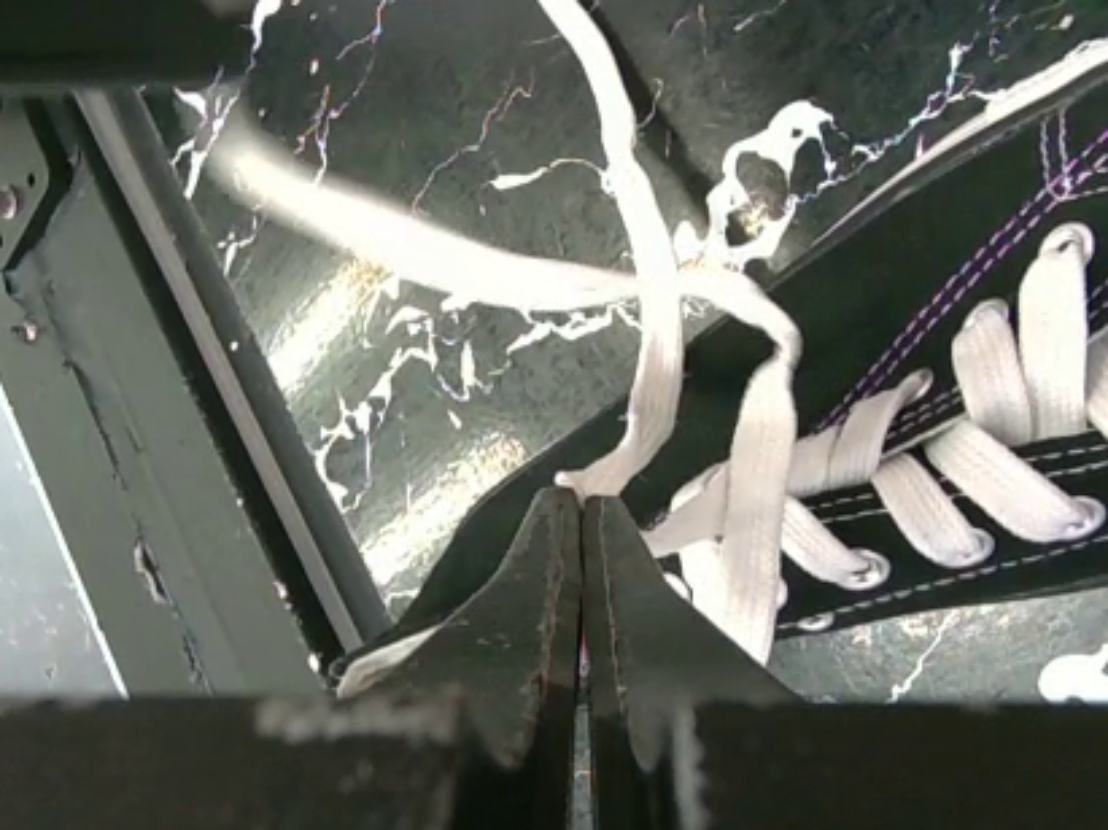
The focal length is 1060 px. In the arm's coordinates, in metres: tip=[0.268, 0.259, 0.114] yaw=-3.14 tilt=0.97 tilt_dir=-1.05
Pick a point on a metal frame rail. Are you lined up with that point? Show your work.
Metal frame rail: pixel (128, 394)
Where the gripper would land if lowered straight down: (694, 484)
Error right in the picture ≈ -0.299 m
Error up in the picture ≈ -0.004 m
Picture right, in the arm's axes = (cos(yaw), sin(yaw)) = (cos(-3.14), sin(-3.14)) = (-1.000, -0.002)
Picture up, in the arm's axes = (-sin(yaw), cos(yaw)) = (0.002, -1.000)
Move = error right * picture right + error up * picture up = -0.299 * (-1.000, -0.002) + (-0.004) * (0.002, -1.000) = (0.299, 0.005) m
New position = tip + move = (0.268, 0.259) + (0.299, 0.005) = (0.567, 0.264) m
Length of the move = sqrt(0.299^2 + 0.005^2) = 0.299 m
Lined up (within 0.02 m)? 0.299 >= 0.02, so no
